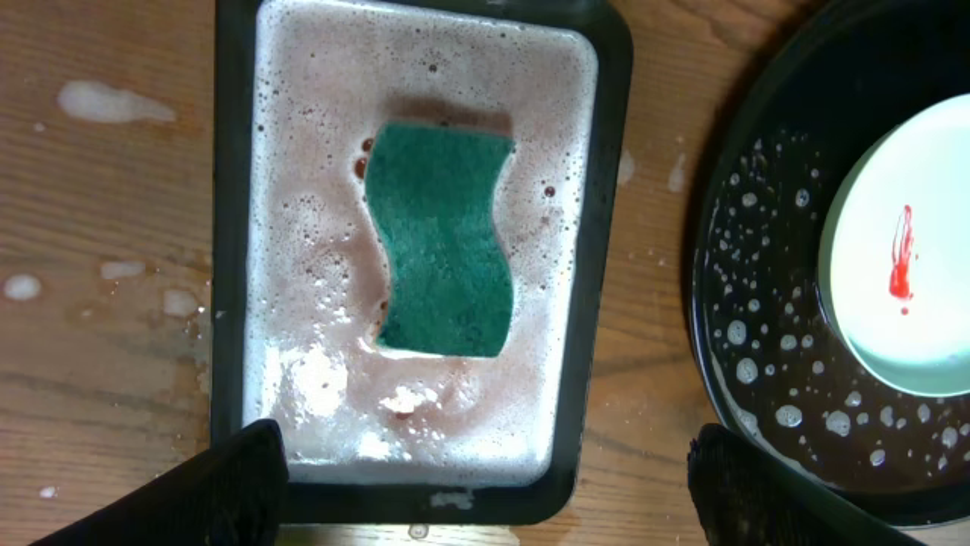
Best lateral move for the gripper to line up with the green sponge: left.
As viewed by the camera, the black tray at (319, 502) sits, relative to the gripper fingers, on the left.
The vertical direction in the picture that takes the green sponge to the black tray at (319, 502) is down.
